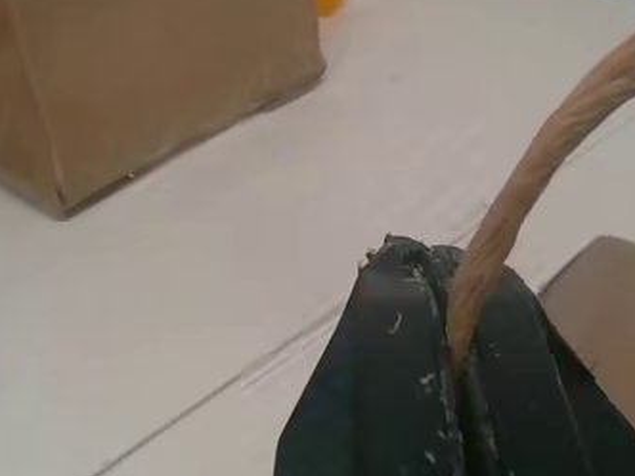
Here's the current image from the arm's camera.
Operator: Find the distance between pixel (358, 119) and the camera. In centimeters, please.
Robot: The camera is 49.5 centimeters from pixel (358, 119).
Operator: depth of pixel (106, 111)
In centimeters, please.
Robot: Pixel (106, 111) sits about 40.2 centimeters away.
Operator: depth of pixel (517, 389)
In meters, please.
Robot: Roughly 0.063 meters.
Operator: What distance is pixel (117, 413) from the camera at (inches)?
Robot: Roughly 12.2 inches.
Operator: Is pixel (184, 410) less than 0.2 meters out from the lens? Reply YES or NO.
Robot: NO.
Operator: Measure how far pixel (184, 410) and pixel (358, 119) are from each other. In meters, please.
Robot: Estimated: 0.250 meters.
